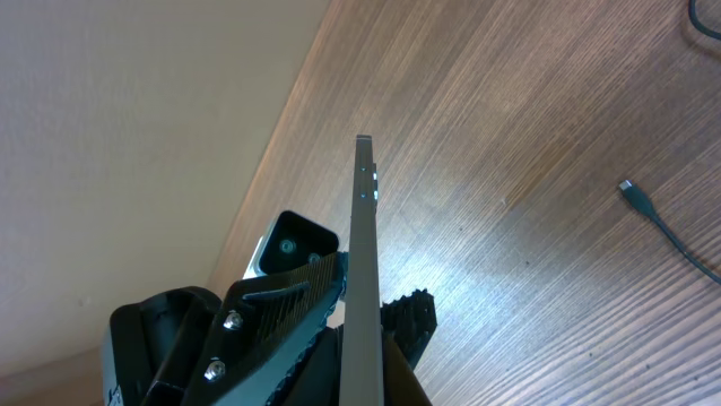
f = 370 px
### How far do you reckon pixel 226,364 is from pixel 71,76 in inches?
16.8 inches.

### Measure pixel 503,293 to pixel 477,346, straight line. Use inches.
3.0 inches.

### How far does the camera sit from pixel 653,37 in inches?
12.2 inches.

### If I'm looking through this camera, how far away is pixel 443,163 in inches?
17.5 inches.

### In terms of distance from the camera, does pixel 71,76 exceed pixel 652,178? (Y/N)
Y.

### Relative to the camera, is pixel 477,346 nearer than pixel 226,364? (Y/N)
N.

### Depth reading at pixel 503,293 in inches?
16.1 inches.

